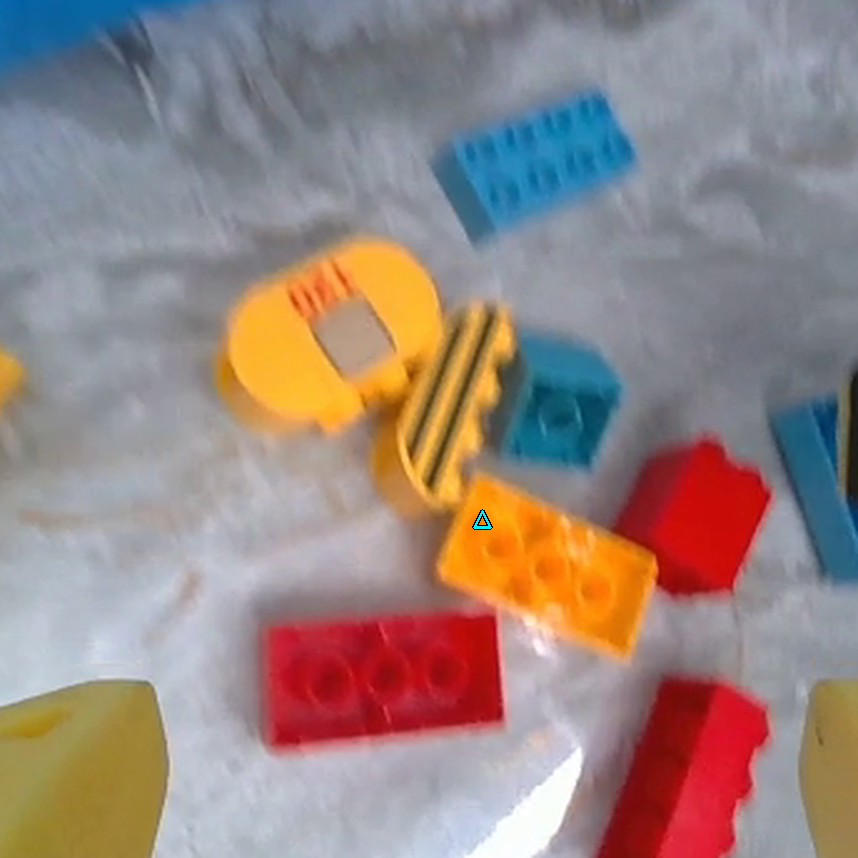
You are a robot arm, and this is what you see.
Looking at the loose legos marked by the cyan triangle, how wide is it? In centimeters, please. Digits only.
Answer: 3.4
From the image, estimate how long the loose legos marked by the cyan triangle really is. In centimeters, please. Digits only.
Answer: 6.6
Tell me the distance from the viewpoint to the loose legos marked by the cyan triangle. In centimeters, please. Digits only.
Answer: 28.2
